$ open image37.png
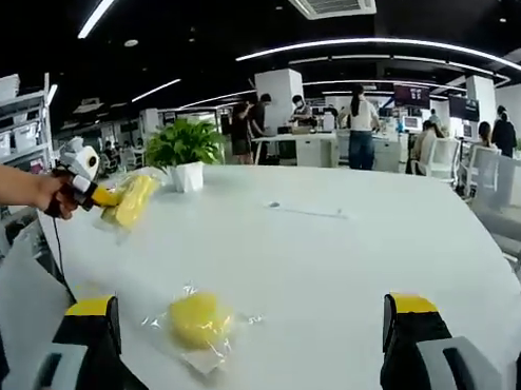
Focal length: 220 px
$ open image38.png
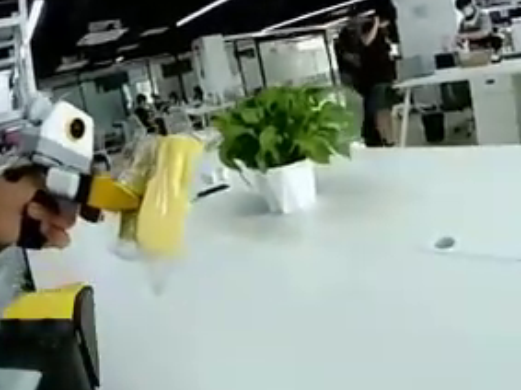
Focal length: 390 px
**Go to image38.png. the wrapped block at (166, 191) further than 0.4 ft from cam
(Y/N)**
Y

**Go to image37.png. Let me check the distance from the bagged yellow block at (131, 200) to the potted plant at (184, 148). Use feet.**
Around 2.0 ft

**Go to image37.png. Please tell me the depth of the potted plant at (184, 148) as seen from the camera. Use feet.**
Around 2.8 ft

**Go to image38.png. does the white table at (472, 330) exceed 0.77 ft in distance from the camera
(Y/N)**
Y

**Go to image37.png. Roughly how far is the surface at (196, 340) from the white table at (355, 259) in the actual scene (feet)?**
Around 1.1 ft

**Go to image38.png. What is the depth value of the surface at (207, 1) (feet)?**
Around 16.7 ft

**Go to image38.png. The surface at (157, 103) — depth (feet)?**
Around 19.5 ft

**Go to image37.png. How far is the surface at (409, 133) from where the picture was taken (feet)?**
Around 8.3 ft

